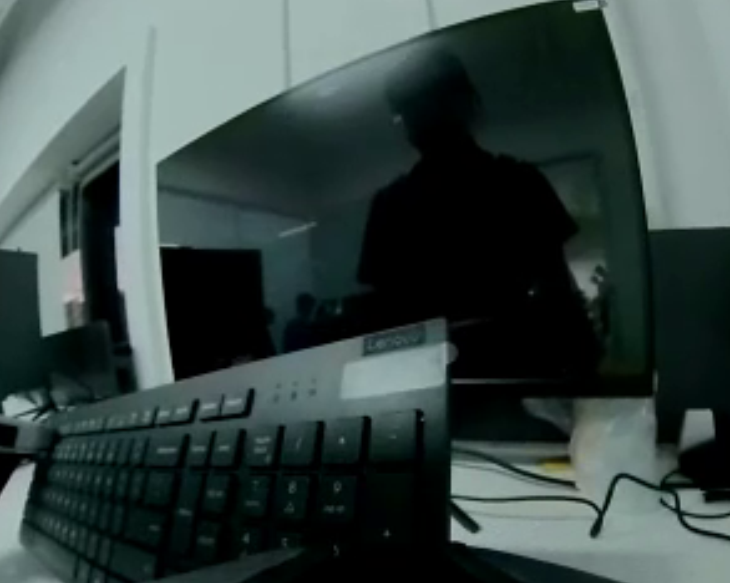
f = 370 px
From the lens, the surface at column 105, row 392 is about 33.2 in away.
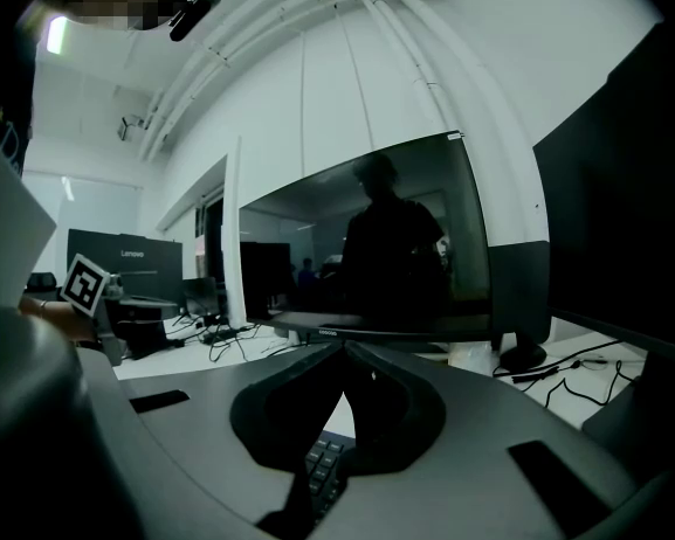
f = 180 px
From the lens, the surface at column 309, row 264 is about 15.2 in away.
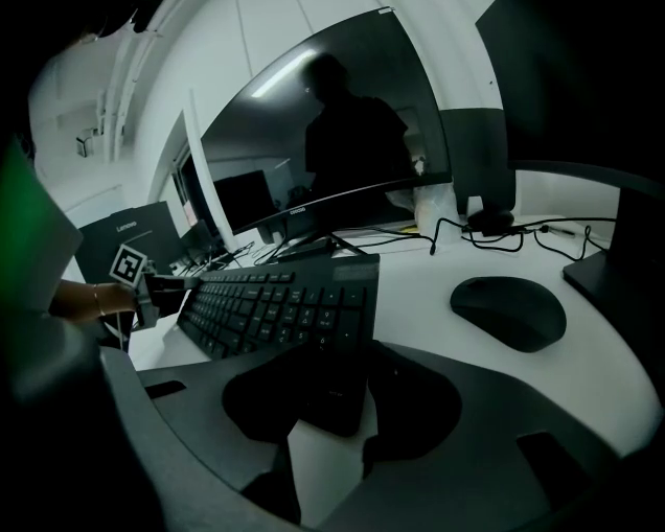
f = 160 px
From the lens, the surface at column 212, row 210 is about 30.3 in away.
